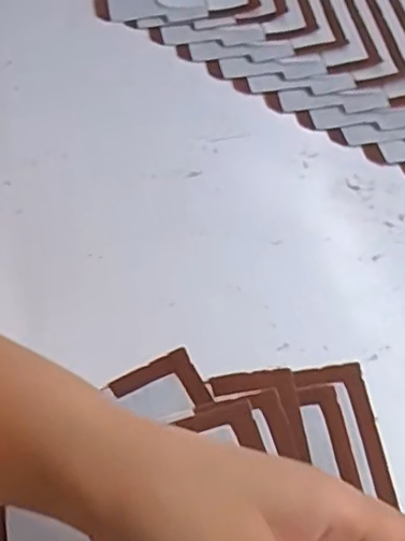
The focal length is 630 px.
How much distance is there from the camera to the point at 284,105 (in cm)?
42.5

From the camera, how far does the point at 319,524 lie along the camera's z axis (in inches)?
8.33

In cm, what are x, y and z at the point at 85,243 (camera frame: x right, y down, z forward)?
(-6.7, -1.6, 37.2)

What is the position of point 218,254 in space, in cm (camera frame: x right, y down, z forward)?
(1.0, -1.0, 36.5)

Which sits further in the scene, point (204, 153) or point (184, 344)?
point (204, 153)

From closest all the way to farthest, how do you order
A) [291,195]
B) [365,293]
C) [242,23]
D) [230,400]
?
[230,400], [365,293], [291,195], [242,23]

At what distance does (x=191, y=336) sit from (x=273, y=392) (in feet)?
0.174

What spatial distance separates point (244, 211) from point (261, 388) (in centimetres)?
11.1

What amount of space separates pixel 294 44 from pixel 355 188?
0.432 feet

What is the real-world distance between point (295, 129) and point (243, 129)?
36 millimetres

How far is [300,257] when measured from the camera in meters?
0.365

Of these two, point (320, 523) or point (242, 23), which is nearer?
point (320, 523)

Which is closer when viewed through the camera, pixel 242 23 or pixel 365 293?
pixel 365 293

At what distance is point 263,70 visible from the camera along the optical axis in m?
0.441

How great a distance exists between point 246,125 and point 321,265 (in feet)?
0.387

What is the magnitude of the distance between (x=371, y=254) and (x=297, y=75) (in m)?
0.151

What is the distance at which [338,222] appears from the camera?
1.240 feet

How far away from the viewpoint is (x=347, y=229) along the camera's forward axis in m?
0.376

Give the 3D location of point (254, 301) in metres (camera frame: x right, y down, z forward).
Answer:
(0.029, 0.017, 0.352)

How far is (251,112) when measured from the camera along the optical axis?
0.425 m

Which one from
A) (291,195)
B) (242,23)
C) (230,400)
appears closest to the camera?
(230,400)

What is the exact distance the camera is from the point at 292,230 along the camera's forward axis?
0.374 metres

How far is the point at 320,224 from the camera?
37.6cm
